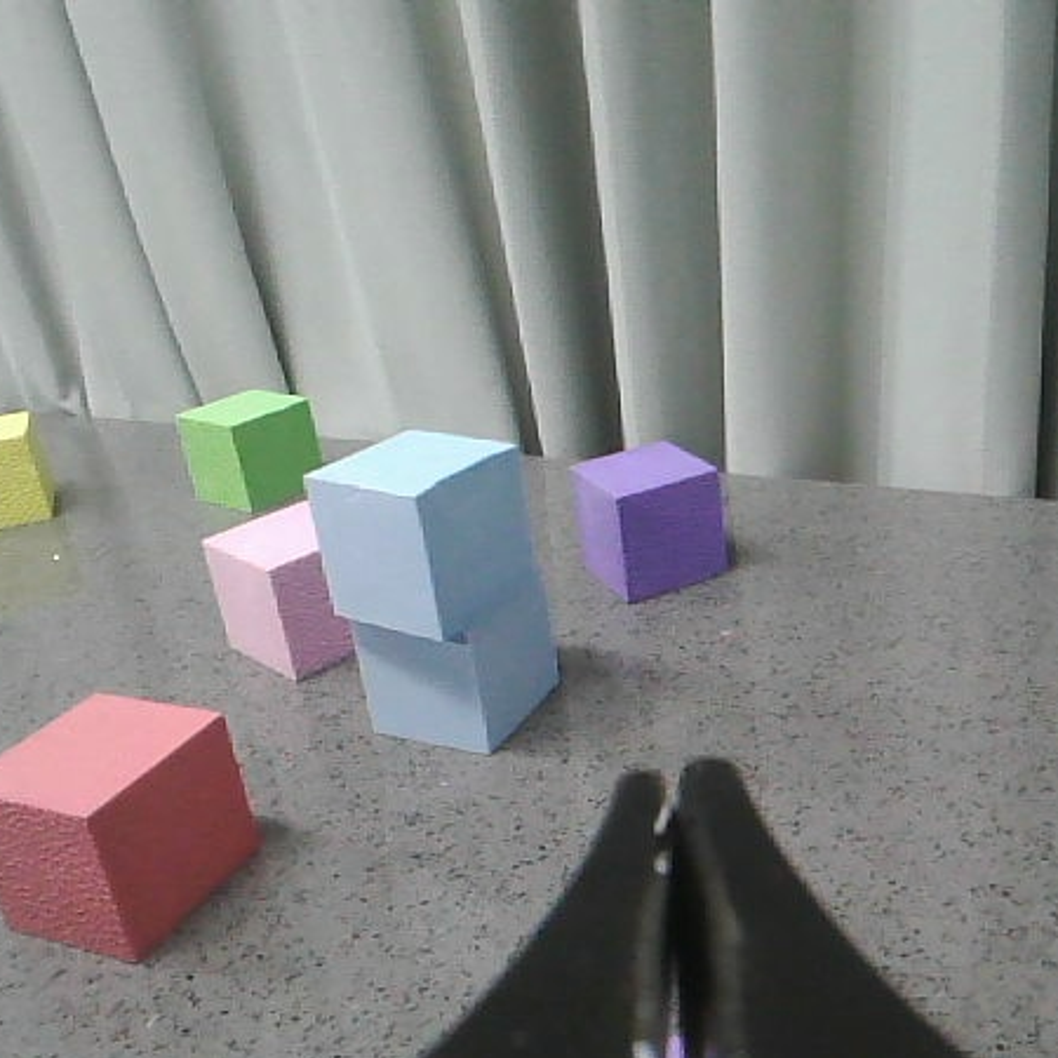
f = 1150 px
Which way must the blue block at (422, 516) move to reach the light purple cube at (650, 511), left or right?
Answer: Right
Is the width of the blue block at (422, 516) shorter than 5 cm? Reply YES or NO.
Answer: NO
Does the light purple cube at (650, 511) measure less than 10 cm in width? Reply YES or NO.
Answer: YES
